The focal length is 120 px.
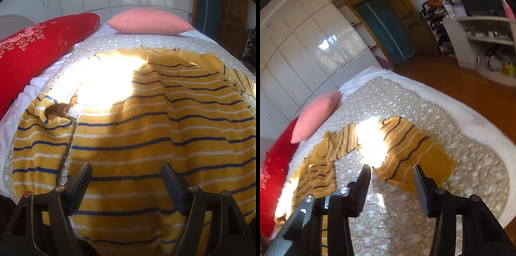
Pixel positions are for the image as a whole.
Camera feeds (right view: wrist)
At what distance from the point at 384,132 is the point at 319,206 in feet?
0.735

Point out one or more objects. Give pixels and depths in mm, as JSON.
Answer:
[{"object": "bed", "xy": [482, 126], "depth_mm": 168}]

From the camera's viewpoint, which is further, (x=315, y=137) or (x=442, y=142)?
(x=315, y=137)

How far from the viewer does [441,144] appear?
0.192 m

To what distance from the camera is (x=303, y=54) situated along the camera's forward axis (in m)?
1.438

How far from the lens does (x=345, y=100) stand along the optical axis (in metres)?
0.714

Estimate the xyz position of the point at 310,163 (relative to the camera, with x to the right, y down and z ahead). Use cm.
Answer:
(-31.5, 13.8, 40.3)

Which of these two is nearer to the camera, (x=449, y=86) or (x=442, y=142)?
(x=442, y=142)

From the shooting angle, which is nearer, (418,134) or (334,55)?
(418,134)

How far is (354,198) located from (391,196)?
126 mm

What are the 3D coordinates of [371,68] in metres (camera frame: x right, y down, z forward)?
(-0.176, -0.625, 1.148)

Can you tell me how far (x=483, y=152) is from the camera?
13.9cm

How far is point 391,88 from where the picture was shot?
17.70 inches

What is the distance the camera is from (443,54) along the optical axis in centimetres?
171.9

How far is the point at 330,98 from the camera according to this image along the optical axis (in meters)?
0.633

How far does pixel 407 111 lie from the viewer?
30.0cm

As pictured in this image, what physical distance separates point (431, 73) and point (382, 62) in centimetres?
129.6

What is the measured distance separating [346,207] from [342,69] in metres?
2.234
